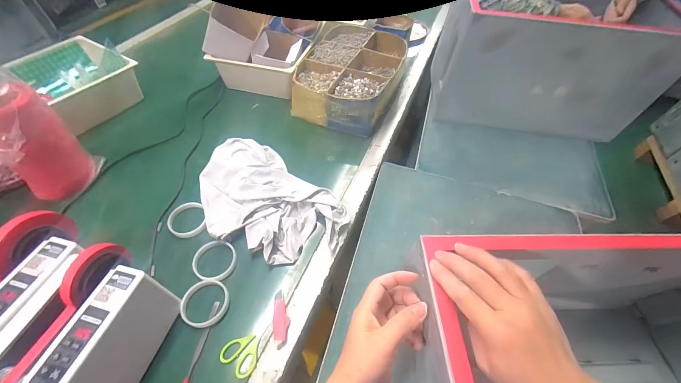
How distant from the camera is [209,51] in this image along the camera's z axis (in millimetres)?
853

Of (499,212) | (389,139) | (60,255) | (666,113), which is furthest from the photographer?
(666,113)

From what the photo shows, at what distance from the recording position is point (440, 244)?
0.283m

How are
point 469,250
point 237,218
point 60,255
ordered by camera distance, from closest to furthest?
point 469,250
point 60,255
point 237,218

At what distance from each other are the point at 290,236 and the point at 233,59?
60.3 cm

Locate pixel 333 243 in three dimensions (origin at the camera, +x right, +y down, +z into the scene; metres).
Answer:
(-0.015, 0.110, 0.604)

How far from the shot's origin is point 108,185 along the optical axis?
2.264 ft

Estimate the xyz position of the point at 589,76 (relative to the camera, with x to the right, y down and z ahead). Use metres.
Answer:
(0.645, -0.299, 0.742)

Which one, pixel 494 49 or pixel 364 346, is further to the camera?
pixel 494 49

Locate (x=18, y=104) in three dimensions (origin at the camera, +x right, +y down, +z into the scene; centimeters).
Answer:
(-61.6, -16.7, 54.8)

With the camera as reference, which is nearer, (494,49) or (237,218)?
(237,218)

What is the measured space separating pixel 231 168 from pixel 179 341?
0.371 m

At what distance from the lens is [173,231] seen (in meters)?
0.617

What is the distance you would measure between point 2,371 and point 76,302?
0.096 metres

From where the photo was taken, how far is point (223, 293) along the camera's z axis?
550 millimetres

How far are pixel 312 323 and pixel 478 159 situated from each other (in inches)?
23.75

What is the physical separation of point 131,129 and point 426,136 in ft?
2.776

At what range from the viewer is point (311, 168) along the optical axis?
32.55 inches

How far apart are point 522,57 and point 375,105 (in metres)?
0.375

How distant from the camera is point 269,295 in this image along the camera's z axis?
1.822ft

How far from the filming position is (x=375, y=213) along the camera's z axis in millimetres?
673

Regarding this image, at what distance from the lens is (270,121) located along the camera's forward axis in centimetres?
87.7

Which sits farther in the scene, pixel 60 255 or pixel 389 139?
pixel 389 139
